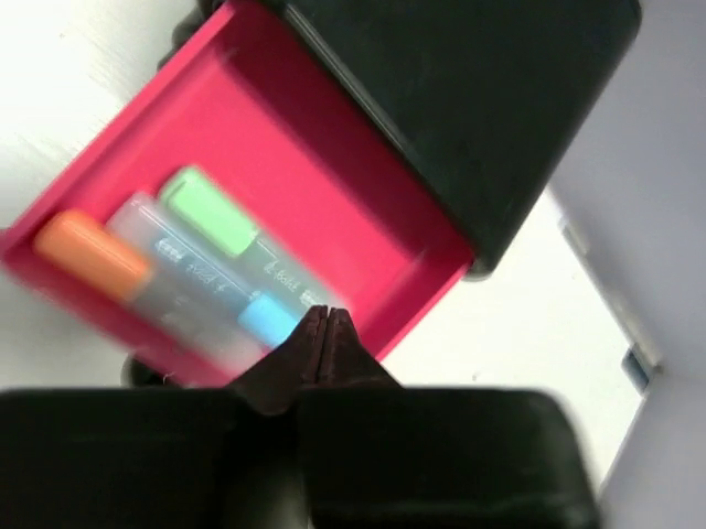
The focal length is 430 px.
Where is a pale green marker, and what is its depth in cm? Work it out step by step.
Location: (190, 193)
Endpoints: (171, 177), (248, 245)
Span in pixels = √((248 - 171)² + (245 - 177)²) = 103 px
True span ≈ 4.6 cm
Depth = focal length × true span / span in pixels = 430 × 4.6 / 103 = 19.2 cm
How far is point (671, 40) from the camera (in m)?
0.31
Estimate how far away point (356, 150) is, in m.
0.21
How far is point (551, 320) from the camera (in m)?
0.56
